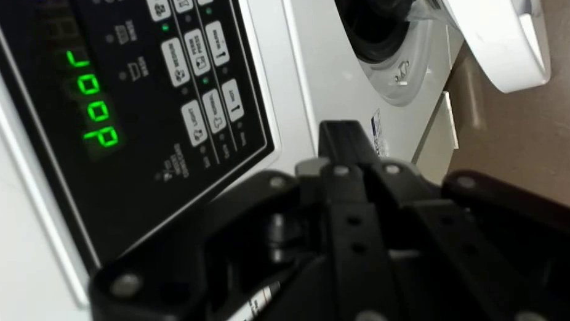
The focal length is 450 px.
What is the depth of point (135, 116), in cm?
21.5
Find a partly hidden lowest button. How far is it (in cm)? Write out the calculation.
Pixel: (191, 110)
Edge pixels: (188, 102), (200, 143)
Size in the image = √((200 − 188)² + (143 − 102)²) = 43 px
Real size ≈ 2.3 cm
Distance = focal length × real size ÷ size in the image = 450 × 2.3 ÷ 43 = 24.1 cm
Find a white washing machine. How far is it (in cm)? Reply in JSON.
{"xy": [112, 61], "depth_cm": 20.4}
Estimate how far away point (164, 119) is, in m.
0.227
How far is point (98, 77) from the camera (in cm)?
20.1
